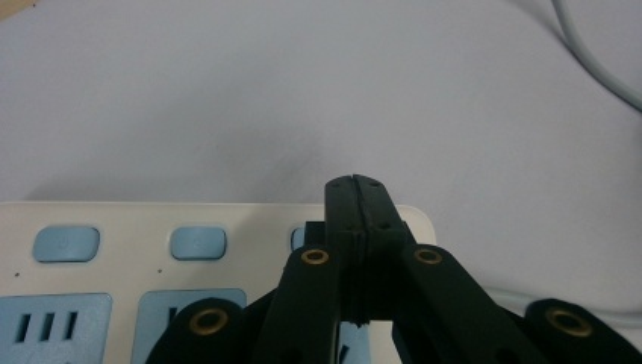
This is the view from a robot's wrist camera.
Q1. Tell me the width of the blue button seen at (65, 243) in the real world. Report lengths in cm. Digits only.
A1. 1.2

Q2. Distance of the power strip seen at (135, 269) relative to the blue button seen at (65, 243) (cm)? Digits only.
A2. 2.4

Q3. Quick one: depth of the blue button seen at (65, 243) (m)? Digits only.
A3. 0.108

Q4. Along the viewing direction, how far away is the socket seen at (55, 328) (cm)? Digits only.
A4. 10.0

